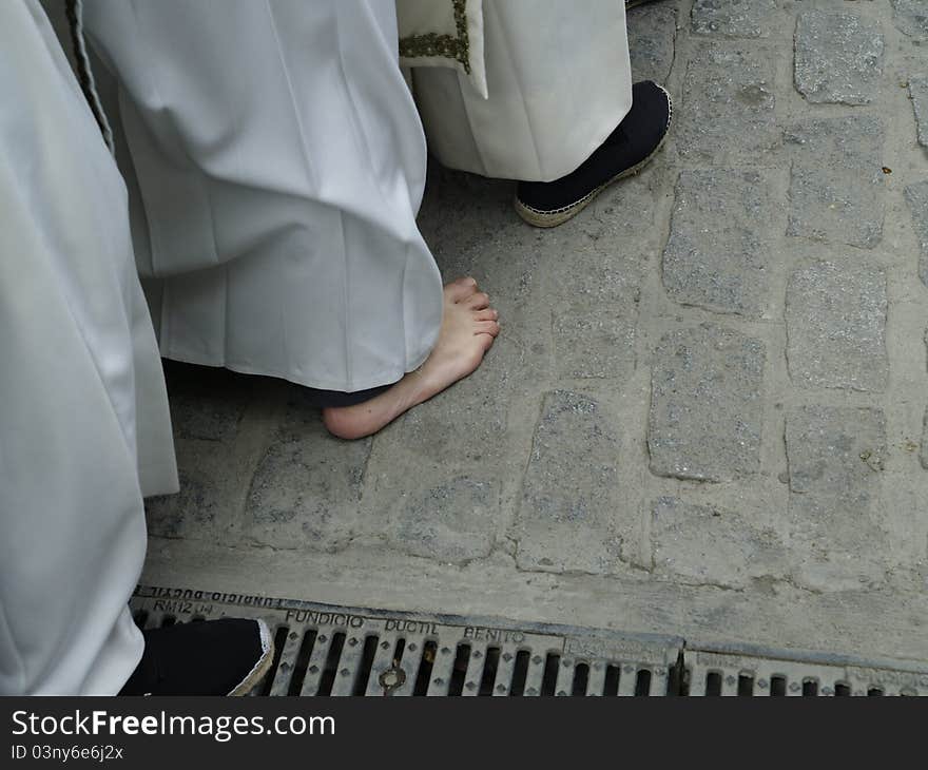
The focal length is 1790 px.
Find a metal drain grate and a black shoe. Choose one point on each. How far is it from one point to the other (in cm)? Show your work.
Metal drain grate: at (427, 651), depth ~ 212.7 cm
Black shoe: at (601, 161), depth ~ 253.1 cm
Gap in the image plane ~ 67.6 cm
Depth gap = 253.1 - 212.7 = 40.4 cm
Distance = sqrt(gap in the image plane**2 + depth gap**2) = sqrt(67.6**2 + 40.4**2) = 78.8 cm
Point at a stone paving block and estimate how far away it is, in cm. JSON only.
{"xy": [836, 495], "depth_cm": 219.9}
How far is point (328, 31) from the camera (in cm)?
201.9
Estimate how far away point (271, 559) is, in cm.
222.8
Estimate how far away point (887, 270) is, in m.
2.43
